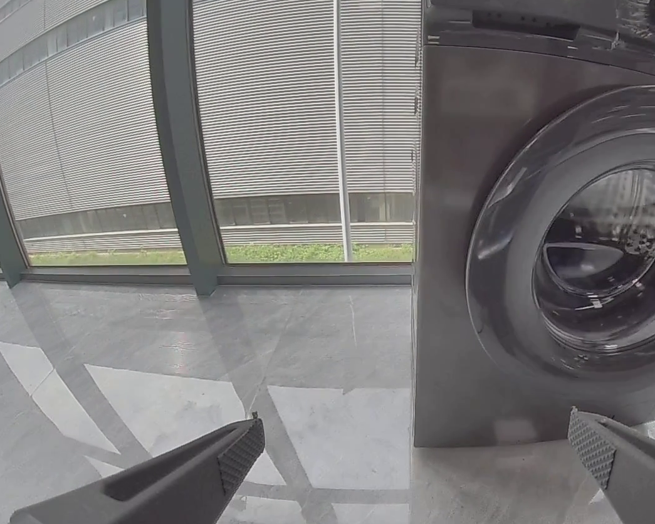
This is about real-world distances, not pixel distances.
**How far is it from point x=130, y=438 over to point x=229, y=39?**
around 1215 mm

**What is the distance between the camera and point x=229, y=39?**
around 995 mm

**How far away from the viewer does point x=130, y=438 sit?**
around 716 mm

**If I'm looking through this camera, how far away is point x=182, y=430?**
around 732 mm

